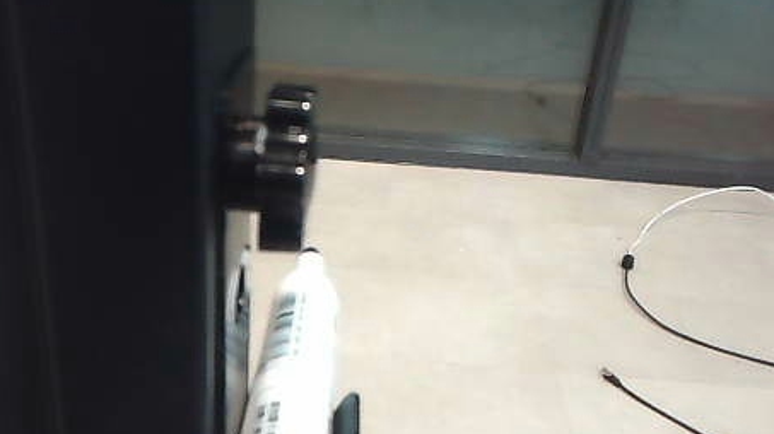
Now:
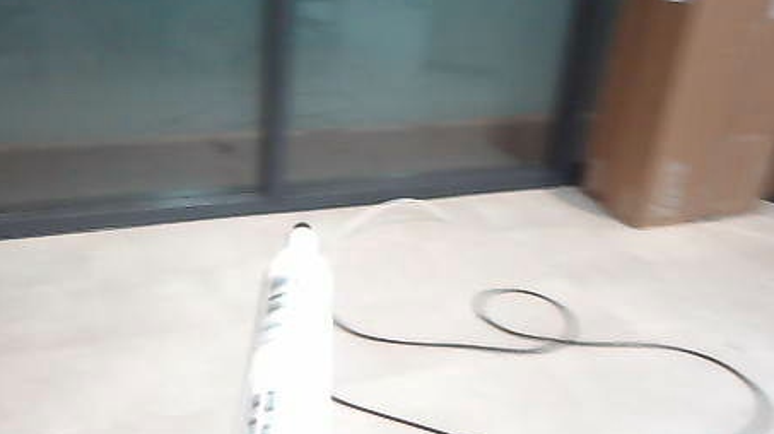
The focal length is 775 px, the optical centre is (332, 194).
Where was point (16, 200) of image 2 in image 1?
[330, 130]
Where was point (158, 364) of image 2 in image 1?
[439, 312]
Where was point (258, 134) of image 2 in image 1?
[581, 91]
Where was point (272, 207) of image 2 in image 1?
[584, 171]
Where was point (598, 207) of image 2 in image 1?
out of view
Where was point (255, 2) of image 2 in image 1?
out of view
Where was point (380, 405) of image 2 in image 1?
[678, 411]
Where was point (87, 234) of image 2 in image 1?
[390, 173]
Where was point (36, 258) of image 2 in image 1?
[340, 187]
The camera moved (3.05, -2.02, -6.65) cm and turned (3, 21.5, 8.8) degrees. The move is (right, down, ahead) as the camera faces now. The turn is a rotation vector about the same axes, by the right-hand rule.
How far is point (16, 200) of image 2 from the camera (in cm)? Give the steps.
Same point in image 1: (330, 130)
Lens distortion: small
Without the rotation = (330, 130) rotated by (-3, -21.5, -8.8) degrees = (18, 192)
Parallax in y = 192 - 200 = -8 px, too small to triangulate
Depth ~ 213.7 cm
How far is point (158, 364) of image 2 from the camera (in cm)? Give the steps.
Same point in image 1: (439, 312)
Lens distortion: small
Without the rotation = (439, 312) rotated by (-3, -21.5, -8.8) degrees = (166, 361)
Parallax in x = 166 - 158 = 8 px, too small to triangulate
Depth ~ 167.1 cm
